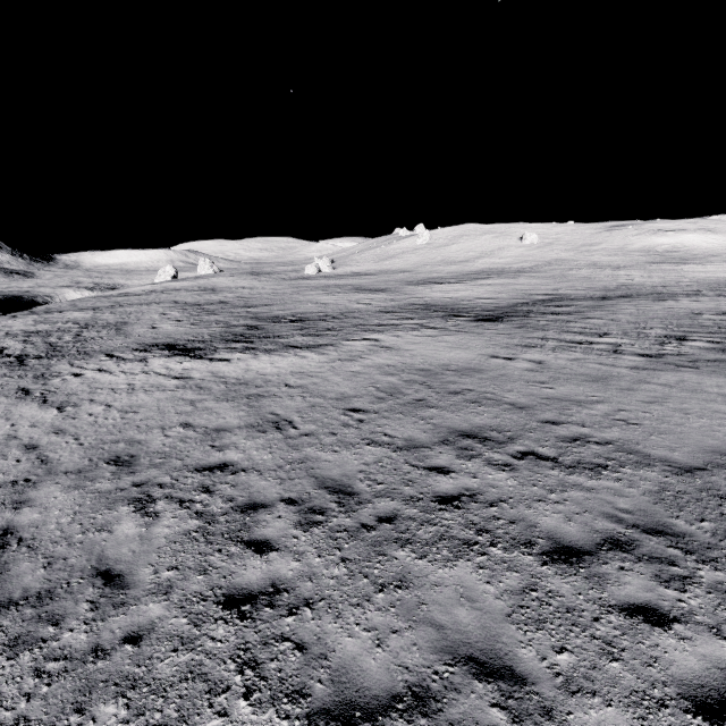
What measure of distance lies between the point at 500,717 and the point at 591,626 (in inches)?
70.3

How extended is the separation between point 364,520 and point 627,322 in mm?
22508

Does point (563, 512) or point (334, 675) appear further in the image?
point (563, 512)

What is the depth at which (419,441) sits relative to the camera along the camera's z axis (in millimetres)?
9594

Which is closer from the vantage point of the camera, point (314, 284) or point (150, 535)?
point (150, 535)

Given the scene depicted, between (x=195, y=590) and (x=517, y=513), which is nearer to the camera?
(x=195, y=590)

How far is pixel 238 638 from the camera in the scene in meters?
4.87

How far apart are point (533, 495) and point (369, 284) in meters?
47.2

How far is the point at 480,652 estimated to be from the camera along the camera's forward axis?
4539mm

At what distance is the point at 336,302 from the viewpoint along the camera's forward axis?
3781 centimetres

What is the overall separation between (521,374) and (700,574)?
916 centimetres

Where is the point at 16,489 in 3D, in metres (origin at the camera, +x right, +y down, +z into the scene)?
(-8.05, 2.94, 8.43)

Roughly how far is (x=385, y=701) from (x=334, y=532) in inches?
108

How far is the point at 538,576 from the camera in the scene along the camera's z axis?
5.53 m

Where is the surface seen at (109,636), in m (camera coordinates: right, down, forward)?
(-3.47, 3.75, 4.97)

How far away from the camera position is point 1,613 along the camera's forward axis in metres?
5.40

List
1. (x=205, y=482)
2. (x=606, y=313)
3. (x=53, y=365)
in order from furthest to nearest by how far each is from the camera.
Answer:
1. (x=606, y=313)
2. (x=53, y=365)
3. (x=205, y=482)

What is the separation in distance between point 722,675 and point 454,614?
299 centimetres

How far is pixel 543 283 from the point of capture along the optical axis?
42.3 metres

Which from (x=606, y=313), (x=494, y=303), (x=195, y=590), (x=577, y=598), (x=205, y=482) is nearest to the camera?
(x=577, y=598)

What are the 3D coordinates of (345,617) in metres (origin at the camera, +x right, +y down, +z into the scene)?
(-0.25, 3.55, 5.07)

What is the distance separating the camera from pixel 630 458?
27.4 ft

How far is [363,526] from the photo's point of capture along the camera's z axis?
6727 mm
